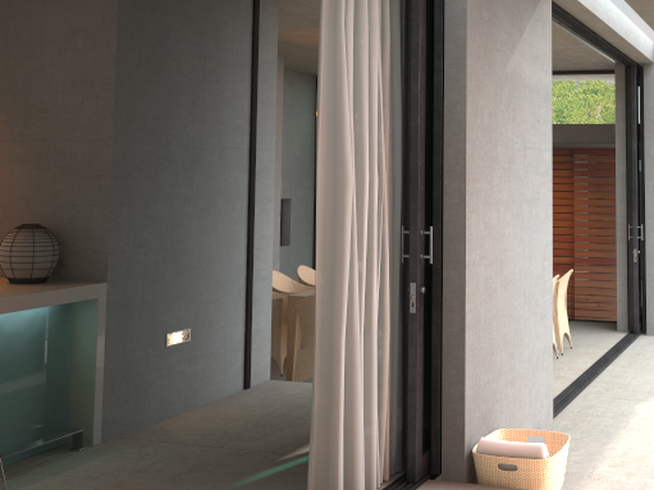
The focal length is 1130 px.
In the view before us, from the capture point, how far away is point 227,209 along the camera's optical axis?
8075mm

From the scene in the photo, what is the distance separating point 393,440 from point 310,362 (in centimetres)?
355

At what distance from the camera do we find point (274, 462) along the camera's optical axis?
636 cm

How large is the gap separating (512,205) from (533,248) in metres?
0.63

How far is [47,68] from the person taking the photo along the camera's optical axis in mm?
6889

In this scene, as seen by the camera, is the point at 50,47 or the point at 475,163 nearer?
the point at 475,163

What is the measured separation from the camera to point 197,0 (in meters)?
7.54

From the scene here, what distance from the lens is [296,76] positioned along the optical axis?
15363 mm

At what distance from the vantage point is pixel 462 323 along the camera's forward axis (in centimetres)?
595

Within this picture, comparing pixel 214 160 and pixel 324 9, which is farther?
pixel 214 160

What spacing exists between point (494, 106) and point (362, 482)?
2223 millimetres

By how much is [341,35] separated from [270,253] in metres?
3.62

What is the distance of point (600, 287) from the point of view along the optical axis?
59.7 ft

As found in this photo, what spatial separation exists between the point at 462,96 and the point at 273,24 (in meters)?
3.09

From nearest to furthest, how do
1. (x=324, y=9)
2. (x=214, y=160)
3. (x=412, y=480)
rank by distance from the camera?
(x=324, y=9)
(x=412, y=480)
(x=214, y=160)

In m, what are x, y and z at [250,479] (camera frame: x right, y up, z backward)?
(-0.38, -1.16, -6.03)

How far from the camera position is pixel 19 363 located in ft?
20.9

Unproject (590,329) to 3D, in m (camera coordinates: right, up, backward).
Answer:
(3.21, -1.02, -13.94)

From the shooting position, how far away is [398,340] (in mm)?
6058

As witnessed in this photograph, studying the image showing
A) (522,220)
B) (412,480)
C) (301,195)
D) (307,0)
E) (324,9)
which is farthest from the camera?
(301,195)

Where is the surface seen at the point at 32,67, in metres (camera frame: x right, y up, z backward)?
(-1.79, 1.08, -6.93)

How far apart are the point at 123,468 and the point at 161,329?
1284 millimetres
